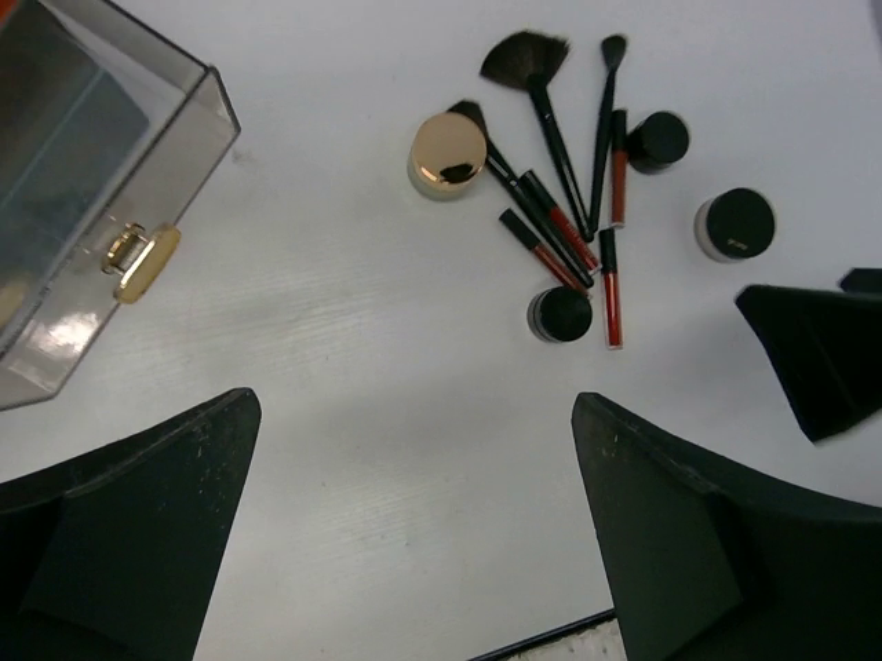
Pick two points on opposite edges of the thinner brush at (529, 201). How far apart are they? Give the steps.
Physical span ≈ 18.9 cm
Edges: (460, 102), (589, 287)
Span in the image = √((589 − 460)² + (287 − 102)²) = 226 px
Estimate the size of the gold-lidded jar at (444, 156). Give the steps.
Physical span ≈ 6.3 cm
Edges: (421, 191), (469, 120)
Span in the image = √((469 − 421)² + (191 − 120)²) = 86 px
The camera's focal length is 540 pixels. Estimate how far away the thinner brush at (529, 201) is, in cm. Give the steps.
Depth = focal length × physical span ÷ span in the image = 540 × 18.9 ÷ 226 = 45.2 cm
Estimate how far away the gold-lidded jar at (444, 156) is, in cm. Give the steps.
Depth = focal length × physical span ÷ span in the image = 540 × 6.3 ÷ 86 = 39.6 cm
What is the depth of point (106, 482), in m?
0.082
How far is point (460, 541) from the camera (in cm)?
43.9
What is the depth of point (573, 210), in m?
0.460
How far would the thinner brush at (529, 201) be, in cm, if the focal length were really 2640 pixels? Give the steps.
Depth = focal length × physical span ÷ span in the image = 2640 × 18.9 ÷ 226 = 220.8 cm
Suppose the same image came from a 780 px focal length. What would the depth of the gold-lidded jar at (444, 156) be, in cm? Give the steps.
Depth = focal length × physical span ÷ span in the image = 780 × 6.3 ÷ 86 = 57.1 cm
